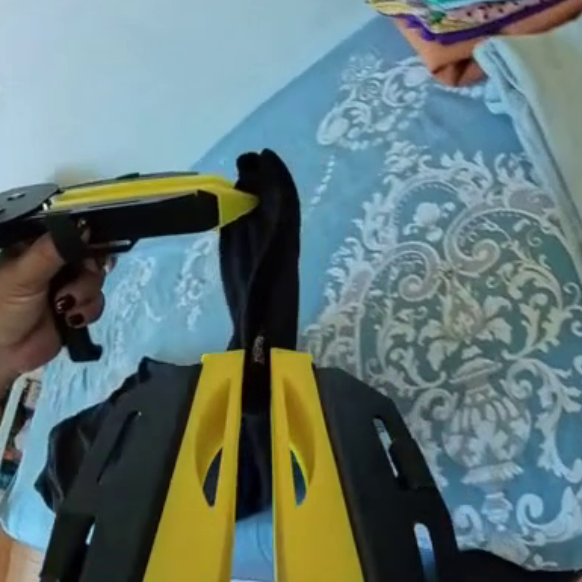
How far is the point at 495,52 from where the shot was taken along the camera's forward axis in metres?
0.505

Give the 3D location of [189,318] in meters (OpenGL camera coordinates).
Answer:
(-0.238, -0.061, -0.979)

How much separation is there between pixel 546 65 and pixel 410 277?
1.119ft

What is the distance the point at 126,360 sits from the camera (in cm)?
113.2

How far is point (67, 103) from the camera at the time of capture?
1.293 m

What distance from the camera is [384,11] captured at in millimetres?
873

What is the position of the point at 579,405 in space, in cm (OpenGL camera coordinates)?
(28.6, -10.0, -35.4)

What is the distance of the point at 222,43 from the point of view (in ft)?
3.831

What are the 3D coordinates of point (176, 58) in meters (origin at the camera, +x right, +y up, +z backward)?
(-0.335, 0.731, -1.199)

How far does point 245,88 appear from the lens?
4.206 feet

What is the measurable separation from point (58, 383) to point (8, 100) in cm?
111.3

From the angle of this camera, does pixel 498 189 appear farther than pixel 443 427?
Yes

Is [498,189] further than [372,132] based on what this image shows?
No

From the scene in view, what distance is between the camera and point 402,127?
0.771 metres

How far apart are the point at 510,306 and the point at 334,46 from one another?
1.039 meters

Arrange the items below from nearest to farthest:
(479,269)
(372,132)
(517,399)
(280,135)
(517,399), (479,269), (372,132), (280,135)

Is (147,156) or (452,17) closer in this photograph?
(452,17)

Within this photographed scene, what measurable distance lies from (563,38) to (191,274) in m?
0.936

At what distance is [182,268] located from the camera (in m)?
1.155

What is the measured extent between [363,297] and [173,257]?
2.504ft

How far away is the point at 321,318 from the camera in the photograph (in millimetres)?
671

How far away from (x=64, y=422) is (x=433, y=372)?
42.71 inches

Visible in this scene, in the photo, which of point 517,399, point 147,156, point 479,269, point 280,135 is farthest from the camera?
point 147,156
